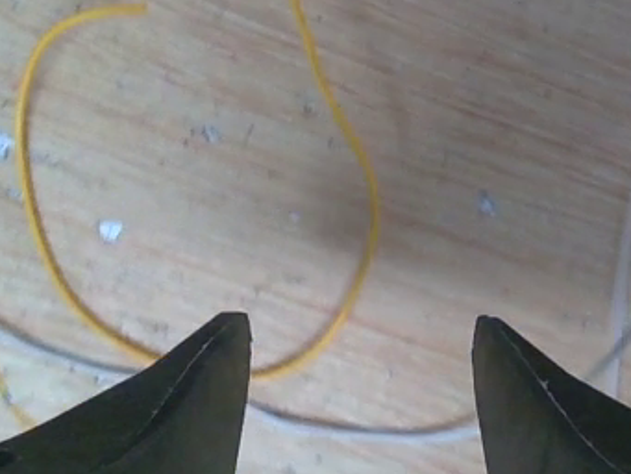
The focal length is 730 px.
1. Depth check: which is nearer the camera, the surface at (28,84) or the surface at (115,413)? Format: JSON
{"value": "surface at (115,413)"}
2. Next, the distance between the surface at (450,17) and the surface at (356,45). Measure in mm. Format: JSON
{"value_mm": 23}
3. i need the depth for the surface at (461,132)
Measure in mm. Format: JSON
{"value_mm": 171}
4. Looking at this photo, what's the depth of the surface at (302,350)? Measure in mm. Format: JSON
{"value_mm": 188}
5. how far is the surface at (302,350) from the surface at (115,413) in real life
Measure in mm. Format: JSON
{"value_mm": 98}
